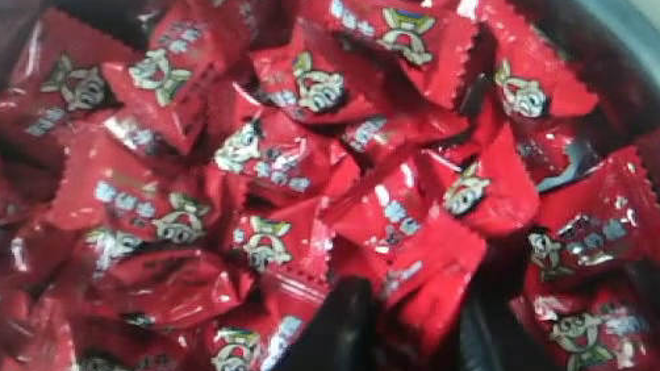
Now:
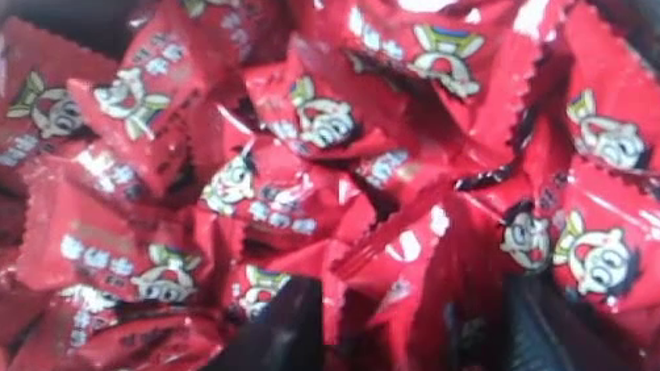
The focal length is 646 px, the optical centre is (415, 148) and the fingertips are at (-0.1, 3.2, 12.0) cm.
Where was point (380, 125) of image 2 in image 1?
[363, 92]
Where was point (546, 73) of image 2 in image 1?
[482, 46]
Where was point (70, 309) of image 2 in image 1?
[93, 255]
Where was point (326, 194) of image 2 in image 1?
[319, 156]
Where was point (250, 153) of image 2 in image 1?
[258, 120]
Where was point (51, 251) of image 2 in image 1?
[86, 196]
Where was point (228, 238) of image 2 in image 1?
[233, 192]
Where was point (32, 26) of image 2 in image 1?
[65, 16]
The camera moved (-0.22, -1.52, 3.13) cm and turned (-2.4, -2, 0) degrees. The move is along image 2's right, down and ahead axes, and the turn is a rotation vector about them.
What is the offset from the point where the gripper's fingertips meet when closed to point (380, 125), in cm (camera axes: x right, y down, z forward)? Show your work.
Same point in image 1: (363, 92)
Lens distortion: small
Without the rotation = (363, 92) rotated by (2.4, 2, 0) degrees = (385, 65)
Parallax in y = 65 − 125 = -60 px
Pixels from centre = 65 − 148 = -83 px
Depth = (focal length × move down − pixels from centre × move ahead) ÷ parallax = (646 × (-1.52) − (-83) × 3.13) ÷ (-60) = (-981.92 − (-259.79)) ÷ (-60) = -722.13 ÷ (-60) = 12.0 cm
Right of the camera = (x − centre x) × depth ÷ focal length = (380 − 415) × 12.0 ÷ 646 = -0.7 cm
Down from the camera = (y − centre y) × depth ÷ focal length = (125 − 148) × 12.0 ÷ 646 = -0.4 cm
Offset = (right, down, depth) − fingertips = (-0.7, -0.4, 12.0) − (-0.1, 3.2, 12.0) = (-0.6, -3.6, 0.0) cm
Between the fingers? no
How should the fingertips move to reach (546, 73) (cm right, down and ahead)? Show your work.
Same point in image 1: (482, 46)
Lens distortion: small
Without the rotation = (482, 46) rotated by (2.4, 2, 0) degrees = (505, 18)
Parallax in y = 18 − 73 = -55 px
Pixels from centre = 18 − 148 = -130 px
Depth = (focal length × move down − pixels from centre × move ahead) ÷ parallax = (646 × (-1.52) − (-130) × 3.13) ÷ (-55) = (-981.92 − (-406.9)) ÷ (-55) = -575.02 ÷ (-55) = 10.5 cm
Right of the camera = (x − centre x) × depth ÷ focal length = (546 − 415) × 10.5 ÷ 646 = 2.1 cm
Down from the camera = (y − centre y) × depth ÷ focal length = (73 − 148) × 10.5 ÷ 646 = -1.2 cm
Offset = (right, down, depth) − fingertips = (2.1, -1.2, 10.5) − (-0.1, 3.2, 12.0) = (2.2, -4.4, -1.5) cm
Between the fingers? no
